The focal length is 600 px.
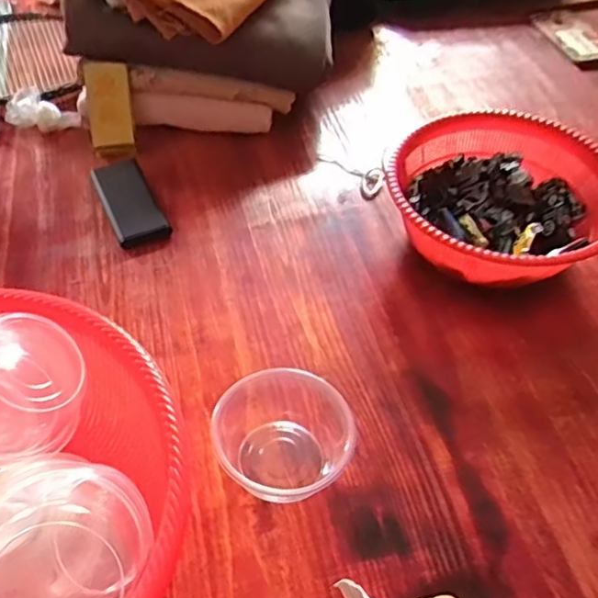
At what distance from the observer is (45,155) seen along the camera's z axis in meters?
0.793

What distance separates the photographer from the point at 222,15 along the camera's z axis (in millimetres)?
729

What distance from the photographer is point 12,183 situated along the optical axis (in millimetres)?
758

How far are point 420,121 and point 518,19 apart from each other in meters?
0.330

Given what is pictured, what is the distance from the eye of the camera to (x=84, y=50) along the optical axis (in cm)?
78.1

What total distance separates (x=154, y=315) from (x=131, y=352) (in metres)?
0.180

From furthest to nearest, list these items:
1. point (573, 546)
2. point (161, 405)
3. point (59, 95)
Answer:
1. point (59, 95)
2. point (573, 546)
3. point (161, 405)

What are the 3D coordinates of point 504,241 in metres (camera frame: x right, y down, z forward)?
(0.208, -0.057, 0.641)

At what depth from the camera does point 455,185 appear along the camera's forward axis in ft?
2.270

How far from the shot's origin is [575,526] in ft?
1.648

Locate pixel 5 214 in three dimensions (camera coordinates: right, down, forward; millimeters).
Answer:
(-365, -106, 719)

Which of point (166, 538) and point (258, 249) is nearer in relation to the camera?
point (166, 538)

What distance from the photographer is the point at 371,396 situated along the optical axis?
0.570 m

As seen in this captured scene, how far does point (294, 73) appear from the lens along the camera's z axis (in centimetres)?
80.4

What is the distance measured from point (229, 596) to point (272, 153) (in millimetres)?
558

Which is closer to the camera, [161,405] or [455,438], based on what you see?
[161,405]

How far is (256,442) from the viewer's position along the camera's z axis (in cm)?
53.3

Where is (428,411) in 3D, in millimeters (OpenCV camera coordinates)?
(119, 106, 563)

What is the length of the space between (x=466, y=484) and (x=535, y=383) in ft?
0.445

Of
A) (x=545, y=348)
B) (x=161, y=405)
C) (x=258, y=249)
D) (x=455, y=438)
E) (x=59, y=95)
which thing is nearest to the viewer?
(x=161, y=405)

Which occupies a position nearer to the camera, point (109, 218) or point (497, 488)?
point (497, 488)

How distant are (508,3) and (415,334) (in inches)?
27.57

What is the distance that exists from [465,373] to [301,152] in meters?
0.376
